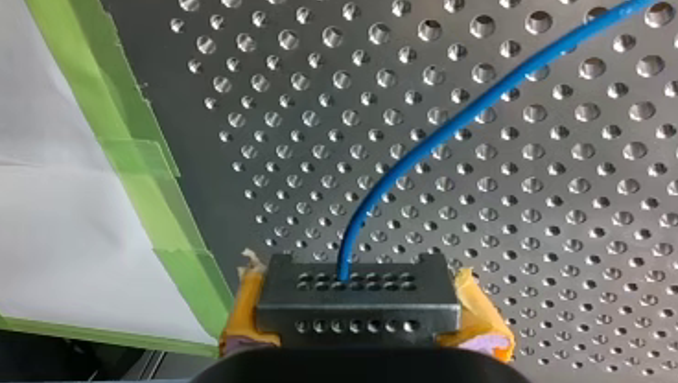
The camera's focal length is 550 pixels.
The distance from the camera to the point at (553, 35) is 21.0 centimetres.
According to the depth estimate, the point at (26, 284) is 47.1 centimetres from the camera.
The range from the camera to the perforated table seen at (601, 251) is 27.6 centimetres.
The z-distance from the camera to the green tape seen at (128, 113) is 29.6 centimetres.
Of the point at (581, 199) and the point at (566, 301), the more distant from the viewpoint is the point at (566, 301).
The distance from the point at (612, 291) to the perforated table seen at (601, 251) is 3.3 centimetres.
